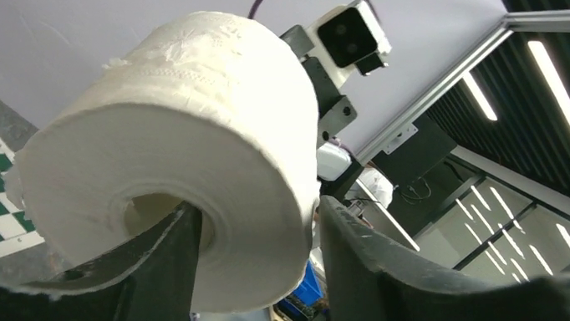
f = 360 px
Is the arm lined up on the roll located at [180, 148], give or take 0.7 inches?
Nope.
